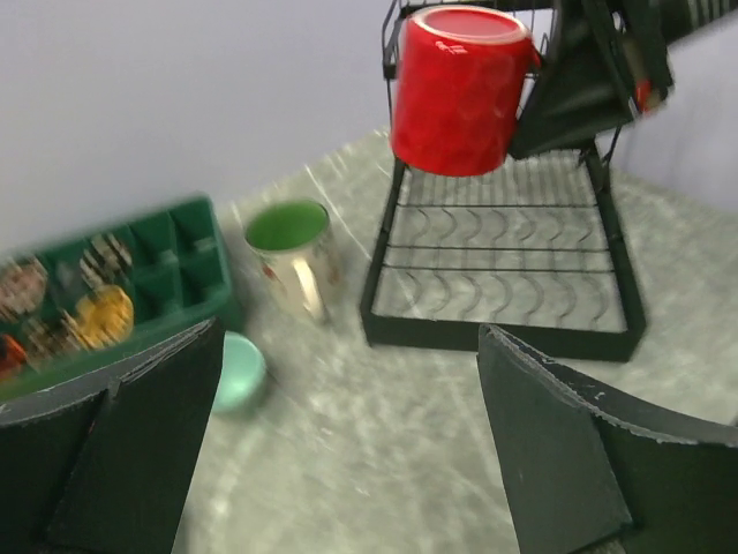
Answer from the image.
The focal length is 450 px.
To grasp the red mug at column 467, row 54, the jaws have to slide right.
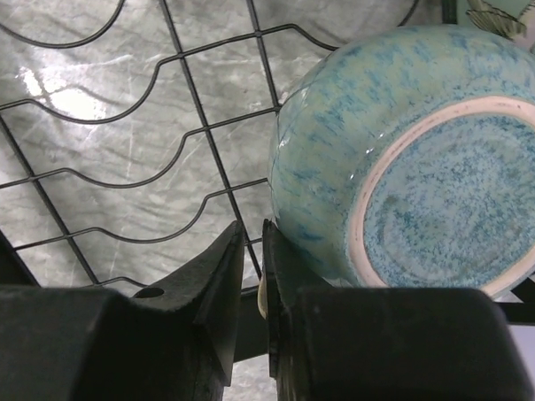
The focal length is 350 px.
To grasp the dish rack at column 524, row 294, the jaws have to slide right.
